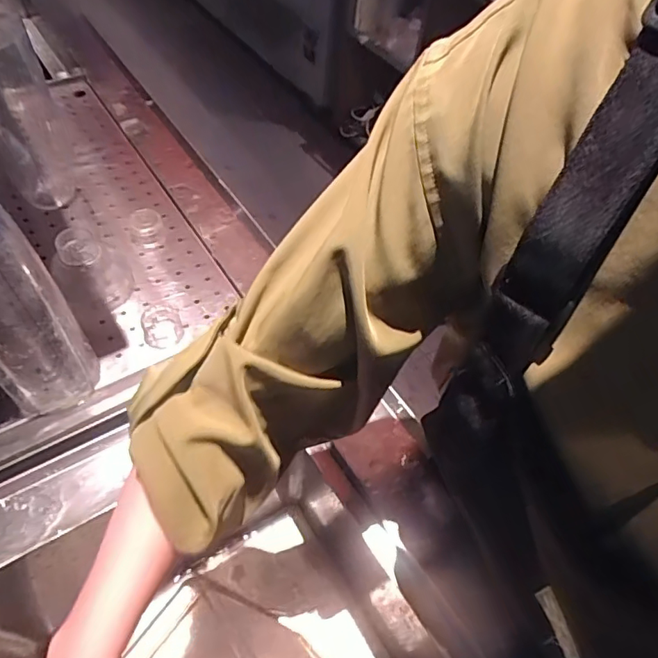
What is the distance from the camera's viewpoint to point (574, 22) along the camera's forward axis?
0.194 m

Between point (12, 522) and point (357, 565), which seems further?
point (357, 565)

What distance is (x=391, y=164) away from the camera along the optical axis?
245 mm

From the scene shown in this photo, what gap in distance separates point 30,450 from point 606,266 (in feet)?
1.637

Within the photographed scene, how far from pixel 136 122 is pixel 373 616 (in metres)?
0.792

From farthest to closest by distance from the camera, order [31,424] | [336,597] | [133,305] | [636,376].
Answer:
[336,597] → [133,305] → [31,424] → [636,376]

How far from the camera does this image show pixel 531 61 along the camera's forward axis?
201mm

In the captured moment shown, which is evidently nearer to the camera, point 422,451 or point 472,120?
point 472,120

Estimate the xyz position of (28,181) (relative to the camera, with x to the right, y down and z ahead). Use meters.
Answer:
(-0.396, -0.194, 0.685)

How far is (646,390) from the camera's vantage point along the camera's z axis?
20.4cm

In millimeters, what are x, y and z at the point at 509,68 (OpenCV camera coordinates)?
(69, -99, 205)

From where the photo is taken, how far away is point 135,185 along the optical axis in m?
0.719

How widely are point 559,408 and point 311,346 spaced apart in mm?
126

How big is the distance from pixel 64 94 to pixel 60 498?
65.9 centimetres

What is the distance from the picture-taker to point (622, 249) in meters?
0.202

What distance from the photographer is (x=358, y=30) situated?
1742 millimetres

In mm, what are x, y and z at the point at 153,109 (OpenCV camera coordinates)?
(-283, -352, 845)

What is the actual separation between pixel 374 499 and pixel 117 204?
0.504 m

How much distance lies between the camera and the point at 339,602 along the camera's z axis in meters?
0.695

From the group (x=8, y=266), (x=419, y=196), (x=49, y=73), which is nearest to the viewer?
(x=419, y=196)

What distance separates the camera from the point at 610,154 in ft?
0.630

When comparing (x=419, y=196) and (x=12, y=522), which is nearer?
(x=419, y=196)

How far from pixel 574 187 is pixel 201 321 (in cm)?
46.1
